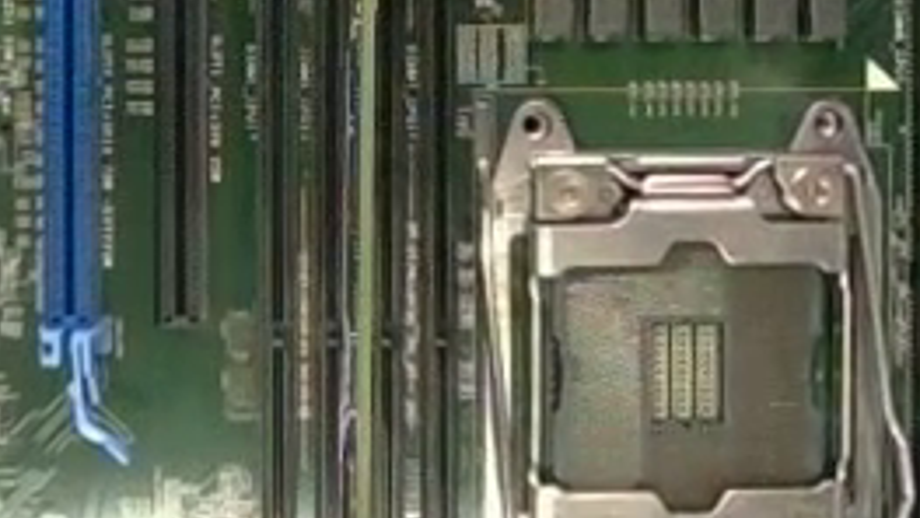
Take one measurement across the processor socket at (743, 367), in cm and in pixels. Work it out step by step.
Physical size ≈ 7.6 cm
Endpoints: (489, 371), (887, 366)
Apparent size = √((887 - 489)² + (371 - 366)²) = 398 px
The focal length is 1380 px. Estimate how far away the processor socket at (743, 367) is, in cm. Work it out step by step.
Depth = focal length × physical size / apparent size = 1380 × 7.6 / 398 = 26.4 cm
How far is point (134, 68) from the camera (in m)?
0.262
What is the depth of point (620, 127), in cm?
26.2
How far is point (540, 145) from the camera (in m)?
0.261
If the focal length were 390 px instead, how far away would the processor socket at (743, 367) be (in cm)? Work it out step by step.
Depth = focal length × physical size / apparent size = 390 × 7.6 / 398 = 7.4 cm
